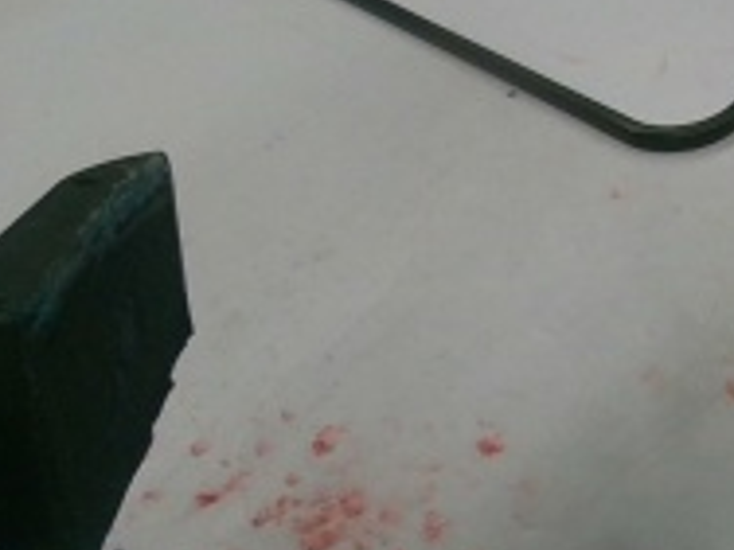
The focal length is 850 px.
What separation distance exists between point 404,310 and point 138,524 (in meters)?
0.067

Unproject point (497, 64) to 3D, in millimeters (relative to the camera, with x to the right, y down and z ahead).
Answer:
(34, -55, 217)

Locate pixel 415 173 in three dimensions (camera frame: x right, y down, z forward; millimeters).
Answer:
(12, -25, 204)

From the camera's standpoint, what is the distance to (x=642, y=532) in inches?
5.48

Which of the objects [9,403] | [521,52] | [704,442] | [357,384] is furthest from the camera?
[521,52]

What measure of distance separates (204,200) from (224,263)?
23 millimetres

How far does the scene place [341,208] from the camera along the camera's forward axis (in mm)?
204

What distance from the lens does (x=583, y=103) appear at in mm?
199

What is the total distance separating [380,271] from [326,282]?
13 mm

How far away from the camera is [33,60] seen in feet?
0.935

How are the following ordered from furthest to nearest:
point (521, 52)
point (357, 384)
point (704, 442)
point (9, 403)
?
point (521, 52) → point (357, 384) → point (704, 442) → point (9, 403)

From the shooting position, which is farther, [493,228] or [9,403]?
[493,228]

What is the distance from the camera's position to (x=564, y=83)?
205 millimetres

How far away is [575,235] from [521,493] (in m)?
0.059

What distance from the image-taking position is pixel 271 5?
0.877ft

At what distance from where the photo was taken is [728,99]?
0.187 metres

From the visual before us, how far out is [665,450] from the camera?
14.6cm

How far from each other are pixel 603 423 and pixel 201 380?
8.5 cm

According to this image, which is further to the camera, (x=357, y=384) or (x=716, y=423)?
(x=357, y=384)

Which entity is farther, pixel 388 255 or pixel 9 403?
pixel 388 255

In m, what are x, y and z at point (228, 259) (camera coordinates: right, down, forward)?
(-0.032, -0.004, 0.204)

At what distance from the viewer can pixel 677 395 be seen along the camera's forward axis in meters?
0.152

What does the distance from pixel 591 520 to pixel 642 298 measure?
4.7 centimetres
